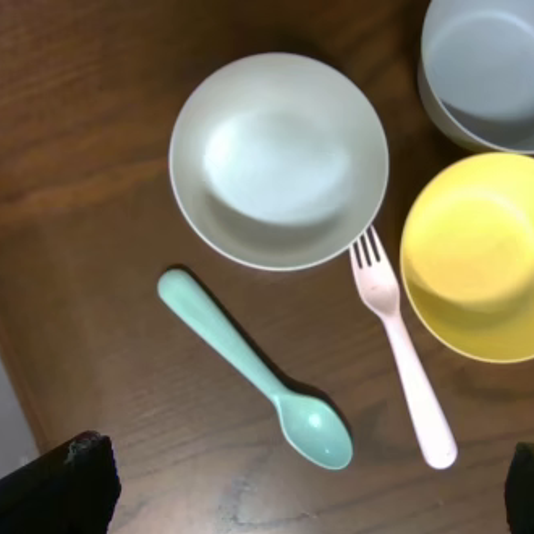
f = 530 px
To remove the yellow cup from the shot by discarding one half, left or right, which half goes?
right

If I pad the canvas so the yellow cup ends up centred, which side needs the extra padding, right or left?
right

